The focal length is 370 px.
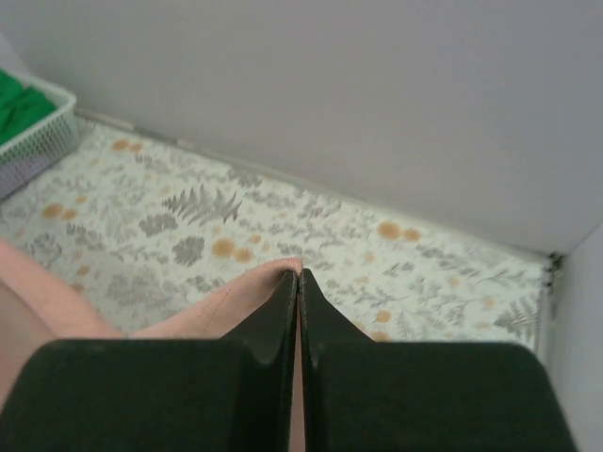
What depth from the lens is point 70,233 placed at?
67.2 centimetres

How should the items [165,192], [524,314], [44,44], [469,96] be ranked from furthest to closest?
[44,44] > [165,192] > [524,314] > [469,96]

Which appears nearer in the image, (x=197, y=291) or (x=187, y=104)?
(x=197, y=291)

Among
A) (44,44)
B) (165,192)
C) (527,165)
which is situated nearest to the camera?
(527,165)

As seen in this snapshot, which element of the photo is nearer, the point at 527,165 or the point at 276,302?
the point at 276,302

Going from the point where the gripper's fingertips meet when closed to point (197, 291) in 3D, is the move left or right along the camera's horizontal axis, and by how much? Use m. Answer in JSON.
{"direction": "left", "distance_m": 0.166}

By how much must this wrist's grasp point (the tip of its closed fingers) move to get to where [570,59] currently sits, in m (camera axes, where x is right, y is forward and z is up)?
(0.298, 0.255, 0.207)

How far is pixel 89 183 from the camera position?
2.450 feet

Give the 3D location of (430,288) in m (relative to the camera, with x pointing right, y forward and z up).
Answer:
(0.203, 0.584, -0.092)

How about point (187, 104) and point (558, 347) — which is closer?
point (558, 347)

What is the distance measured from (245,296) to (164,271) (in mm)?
517

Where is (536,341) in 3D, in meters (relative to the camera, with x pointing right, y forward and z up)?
(0.340, 0.531, -0.161)

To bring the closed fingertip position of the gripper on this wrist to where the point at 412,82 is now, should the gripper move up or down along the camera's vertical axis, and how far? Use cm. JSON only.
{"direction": "up", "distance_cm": 22.0}

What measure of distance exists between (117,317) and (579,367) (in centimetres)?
64.5

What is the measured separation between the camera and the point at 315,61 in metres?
0.536

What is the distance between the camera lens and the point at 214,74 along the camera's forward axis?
636 millimetres

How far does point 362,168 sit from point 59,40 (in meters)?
0.664

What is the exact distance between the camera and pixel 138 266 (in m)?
0.624

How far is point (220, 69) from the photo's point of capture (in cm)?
62.1

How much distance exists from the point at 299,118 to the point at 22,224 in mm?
555

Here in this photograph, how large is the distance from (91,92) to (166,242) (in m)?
0.448

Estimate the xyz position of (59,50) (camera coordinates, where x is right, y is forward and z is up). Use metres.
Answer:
(-0.506, 0.765, 0.376)

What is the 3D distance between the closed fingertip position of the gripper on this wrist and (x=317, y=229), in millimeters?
512

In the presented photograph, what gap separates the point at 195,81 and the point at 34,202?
1.314 ft

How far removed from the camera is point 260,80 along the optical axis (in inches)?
23.81

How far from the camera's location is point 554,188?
0.527m

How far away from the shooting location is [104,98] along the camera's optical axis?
82.9 cm
